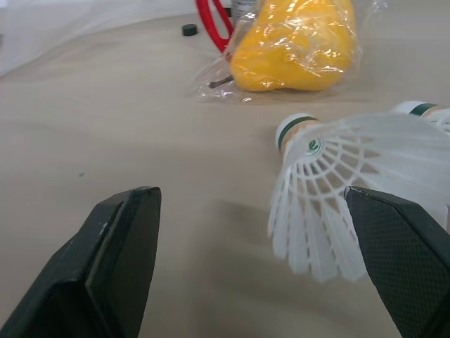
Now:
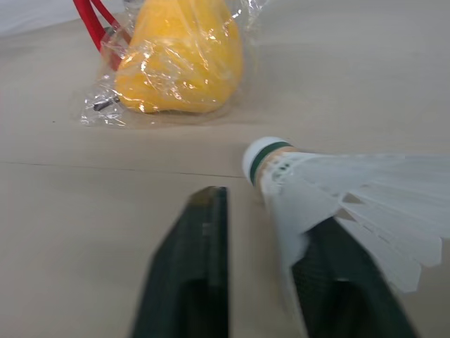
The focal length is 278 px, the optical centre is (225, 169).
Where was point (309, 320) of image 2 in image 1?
on the gripper
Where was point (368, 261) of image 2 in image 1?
on the gripper
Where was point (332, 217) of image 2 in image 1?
on the gripper
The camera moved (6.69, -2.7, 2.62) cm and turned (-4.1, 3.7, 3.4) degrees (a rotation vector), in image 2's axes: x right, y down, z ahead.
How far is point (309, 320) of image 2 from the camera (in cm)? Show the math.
Same point in image 1: it moves with the camera, so can't triangulate
Depth by eye ≈ 6.7 cm
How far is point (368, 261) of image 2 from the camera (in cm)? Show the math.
Same point in image 1: it moves with the camera, so can't triangulate
Depth by eye ≈ 6.2 cm
